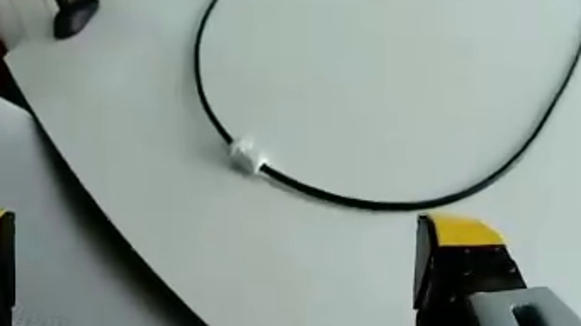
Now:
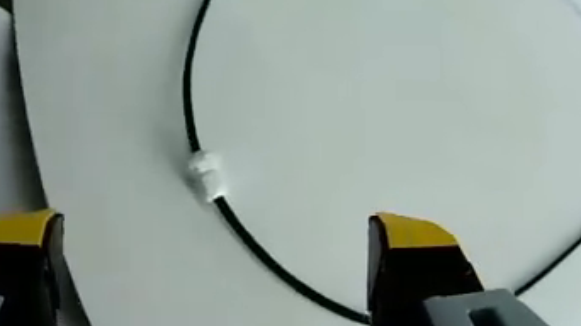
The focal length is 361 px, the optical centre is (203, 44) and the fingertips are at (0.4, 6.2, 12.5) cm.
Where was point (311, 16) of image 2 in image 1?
[281, 32]
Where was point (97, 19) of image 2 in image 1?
[111, 89]
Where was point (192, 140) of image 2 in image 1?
[225, 136]
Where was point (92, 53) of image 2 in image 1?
[117, 112]
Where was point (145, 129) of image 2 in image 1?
[184, 145]
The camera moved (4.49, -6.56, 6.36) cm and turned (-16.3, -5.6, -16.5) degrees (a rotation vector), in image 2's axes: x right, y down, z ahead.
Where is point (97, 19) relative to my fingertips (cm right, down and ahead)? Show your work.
In image 1: (111, 89)
Lens distortion: small
Corrected for the turn = (111, 89) rotated by (16.3, 5.6, 16.5) degrees = (152, -36)
Shift in x = 152 - 97 = 55 px
Pixels from centre = 152 - 203 = -51 px
Depth = (focal length * move right - pixels from centre * move ahead) / shift = (361 * 4.49 - (-51) * 6.36) / 55 = (1620.89 - (-324.36)) / 55 = 1945.25 / 55 = 35.4 cm
Right of the camera ≈ -10.7 cm
Down from the camera ≈ -2.6 cm
Offset = (right, down, depth) - fingertips = (-10.7, -2.6, 35.4) - (0.4, 6.2, 12.5) = (-11.1, -8.8, 22.9) cm
Between the fingers? no
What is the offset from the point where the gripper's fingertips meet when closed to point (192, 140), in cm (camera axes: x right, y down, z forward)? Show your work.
In image 1: (225, 136)
Lens distortion: small
Corrected for the turn = (225, 136) rotated by (16.3, 5.6, 16.5) degrees = (247, 40)
Shift in y = 40 - 140 = -100 px
Pixels from centre = 40 - 44 = -4 px
Depth = (focal length * move down - pixels from centre * move ahead) / shift = (361 * (-6.56) - (-4) * 6.36) / (-100) = (-2368.16 - (-25.44)) / (-100) = -2342.72 / (-100) = 23.4 cm
Right of the camera = (x - centre x) * depth / focal length = (192 - 203) * 23.4 / 361 = -0.7 cm
Down from the camera = (y - centre y) * depth / focal length = (140 - 44) * 23.4 / 361 = 6.2 cm
Offset = (right, down, depth) - fingertips = (-0.7, 6.2, 23.4) - (0.4, 6.2, 12.5) = (-1.1, 0.0, 10.9) cm
Between the fingers? no
